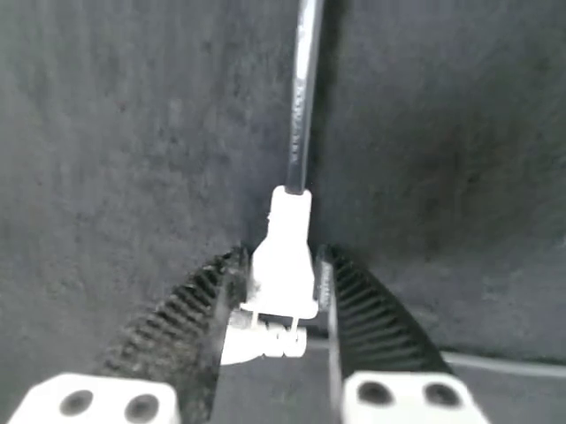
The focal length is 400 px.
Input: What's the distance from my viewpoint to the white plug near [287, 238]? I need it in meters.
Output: Maybe 0.113 m.
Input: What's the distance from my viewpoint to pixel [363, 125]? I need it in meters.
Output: Maybe 0.098 m.
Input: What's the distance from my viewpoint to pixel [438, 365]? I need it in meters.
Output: Maybe 0.083 m.
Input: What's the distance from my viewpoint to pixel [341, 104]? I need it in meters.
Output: Maybe 0.095 m.
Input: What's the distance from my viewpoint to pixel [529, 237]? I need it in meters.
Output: Maybe 0.115 m.
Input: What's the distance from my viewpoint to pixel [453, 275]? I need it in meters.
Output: Maybe 0.124 m.
